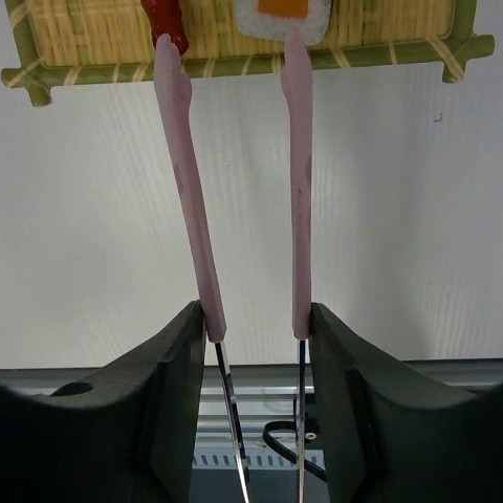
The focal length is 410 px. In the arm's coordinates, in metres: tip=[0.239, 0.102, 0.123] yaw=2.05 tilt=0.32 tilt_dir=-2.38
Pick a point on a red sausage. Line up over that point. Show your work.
Red sausage: at (168, 20)
Spot straight below the gripper: (276, 186)
Offset right in the picture ≈ -0.049 m
Offset up in the picture ≈ 0.088 m
Picture right, in the arm's axes = (cos(yaw), sin(yaw)) = (cos(2.05), sin(2.05)) = (-0.461, 0.887)
Picture up, in the arm's axes = (-sin(yaw), cos(yaw)) = (-0.887, -0.461)
Move = offset right * picture right + offset up * picture up = -0.049 * (-0.461, 0.887) + 0.088 * (-0.887, -0.461) = (-0.055, -0.084) m
New position = tip + move = (0.239, 0.102) + (-0.055, -0.084) = (0.184, 0.018) m
Distance to move = sqrt((-0.055)^2 + (-0.084)^2) = 0.100 m
Lined up already (within 0.02 m)? 0.100 >= 0.02, so no
